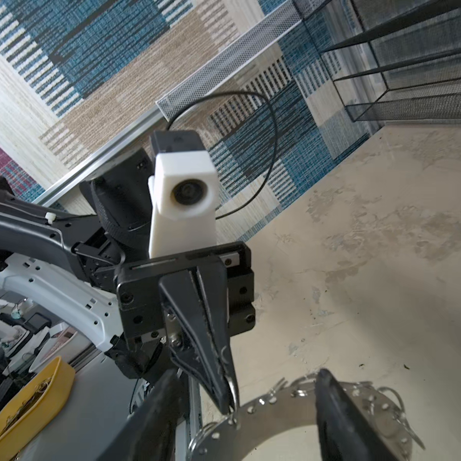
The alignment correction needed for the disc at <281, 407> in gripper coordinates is 17 mm right and 38 mm down.
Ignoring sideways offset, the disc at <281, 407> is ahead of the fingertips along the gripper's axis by 12 mm.
